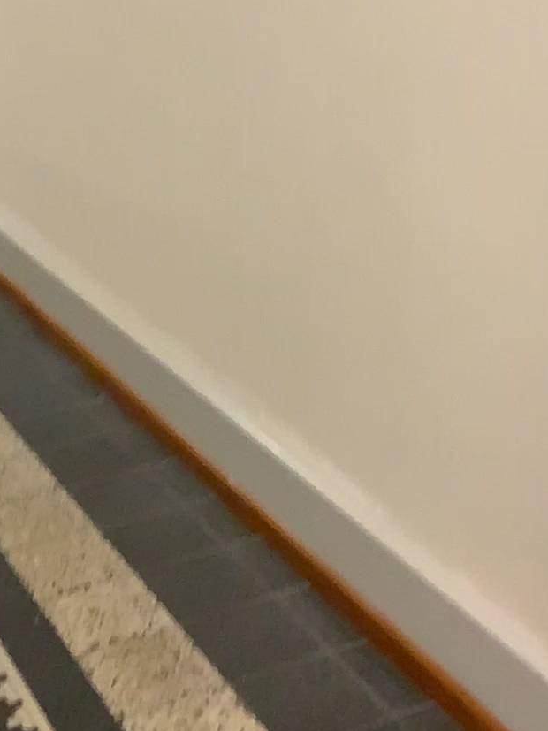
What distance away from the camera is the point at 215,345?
302cm

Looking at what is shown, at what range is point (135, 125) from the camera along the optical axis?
10.5 feet

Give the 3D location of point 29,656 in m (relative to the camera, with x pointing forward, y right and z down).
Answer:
(2.48, -0.43, 0.50)

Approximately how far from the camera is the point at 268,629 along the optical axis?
2574 mm

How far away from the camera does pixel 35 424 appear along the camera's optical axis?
133 inches

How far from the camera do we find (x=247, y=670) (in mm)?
2460

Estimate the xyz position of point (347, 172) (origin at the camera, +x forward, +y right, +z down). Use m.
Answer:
(2.39, 0.13, -0.33)

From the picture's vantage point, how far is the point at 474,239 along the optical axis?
2.10 metres

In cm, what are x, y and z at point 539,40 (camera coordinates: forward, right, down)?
(187, 36, -43)

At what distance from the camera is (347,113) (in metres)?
2.35

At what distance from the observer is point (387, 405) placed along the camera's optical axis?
7.93 ft

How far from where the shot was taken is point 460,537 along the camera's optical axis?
2290 millimetres
